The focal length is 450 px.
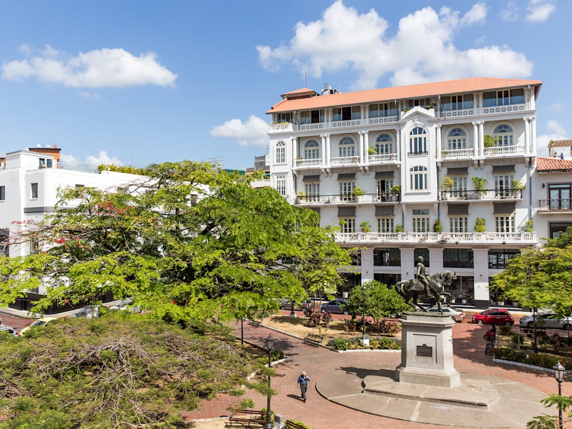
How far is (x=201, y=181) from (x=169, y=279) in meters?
5.34

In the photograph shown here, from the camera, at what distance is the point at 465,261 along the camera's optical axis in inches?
1703

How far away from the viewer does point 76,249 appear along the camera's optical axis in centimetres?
2238

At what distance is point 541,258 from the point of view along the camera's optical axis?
27.6 meters

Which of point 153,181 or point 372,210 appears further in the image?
point 372,210

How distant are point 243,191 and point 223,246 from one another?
3.43 meters

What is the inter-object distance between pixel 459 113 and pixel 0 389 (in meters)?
42.4

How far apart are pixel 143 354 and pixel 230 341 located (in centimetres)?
827

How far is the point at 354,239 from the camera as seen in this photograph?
46.4 m

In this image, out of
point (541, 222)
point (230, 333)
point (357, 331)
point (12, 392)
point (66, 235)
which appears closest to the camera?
point (12, 392)

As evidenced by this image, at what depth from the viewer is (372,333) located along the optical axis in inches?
1291

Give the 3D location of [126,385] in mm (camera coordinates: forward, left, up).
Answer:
(11398, 3994, -4281)

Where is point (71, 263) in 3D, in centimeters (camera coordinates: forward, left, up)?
(2177, 1028, -237)

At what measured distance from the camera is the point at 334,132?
4800 centimetres

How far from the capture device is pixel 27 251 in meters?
40.1

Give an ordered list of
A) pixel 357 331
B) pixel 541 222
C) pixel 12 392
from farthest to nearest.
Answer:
pixel 541 222, pixel 357 331, pixel 12 392

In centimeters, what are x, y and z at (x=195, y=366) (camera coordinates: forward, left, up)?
(1299, 257, -434)

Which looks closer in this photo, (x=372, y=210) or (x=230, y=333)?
(x=230, y=333)

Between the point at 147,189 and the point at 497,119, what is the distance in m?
32.2

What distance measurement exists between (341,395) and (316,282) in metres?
6.51

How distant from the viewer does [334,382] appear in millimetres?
22406

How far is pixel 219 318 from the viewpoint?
18594mm

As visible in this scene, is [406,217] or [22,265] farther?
[406,217]
